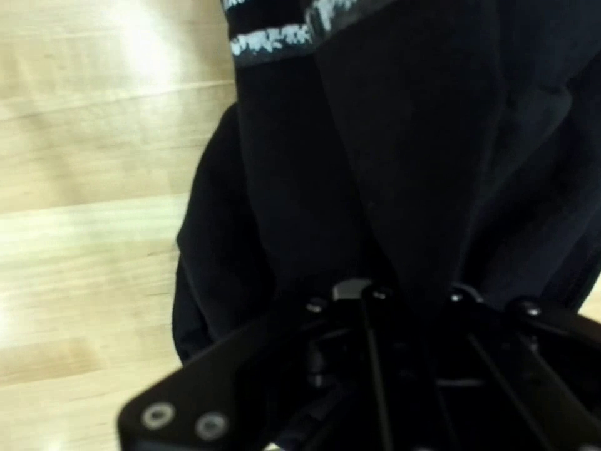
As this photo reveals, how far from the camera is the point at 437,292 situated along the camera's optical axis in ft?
0.402

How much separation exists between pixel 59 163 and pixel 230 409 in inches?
6.98

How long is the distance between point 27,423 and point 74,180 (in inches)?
6.15

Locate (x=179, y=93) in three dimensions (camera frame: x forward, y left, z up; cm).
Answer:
(21.2, 5.5, 6.1)

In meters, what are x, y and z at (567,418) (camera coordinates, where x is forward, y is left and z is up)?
(0.074, -0.043, -0.031)

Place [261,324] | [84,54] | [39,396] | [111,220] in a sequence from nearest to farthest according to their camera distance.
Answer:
[261,324], [84,54], [111,220], [39,396]

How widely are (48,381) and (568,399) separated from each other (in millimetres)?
272

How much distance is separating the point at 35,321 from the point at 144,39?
16.0 centimetres

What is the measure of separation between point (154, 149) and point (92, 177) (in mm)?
33

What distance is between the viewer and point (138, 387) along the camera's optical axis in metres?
0.276

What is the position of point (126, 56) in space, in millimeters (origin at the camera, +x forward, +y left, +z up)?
(203, 76, 74)

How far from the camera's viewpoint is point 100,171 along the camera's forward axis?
0.729ft

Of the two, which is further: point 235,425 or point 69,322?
point 69,322

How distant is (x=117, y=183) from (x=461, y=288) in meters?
0.170

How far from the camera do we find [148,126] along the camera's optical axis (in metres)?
0.216

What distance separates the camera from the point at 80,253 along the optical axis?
0.238m

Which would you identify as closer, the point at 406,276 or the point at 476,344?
the point at 476,344

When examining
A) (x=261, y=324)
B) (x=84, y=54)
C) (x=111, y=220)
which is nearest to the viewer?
(x=261, y=324)

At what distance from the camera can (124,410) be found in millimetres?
84

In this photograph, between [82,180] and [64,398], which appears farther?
[64,398]

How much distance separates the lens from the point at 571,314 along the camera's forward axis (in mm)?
117

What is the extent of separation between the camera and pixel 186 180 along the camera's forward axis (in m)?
0.230

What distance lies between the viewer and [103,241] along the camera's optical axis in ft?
0.778
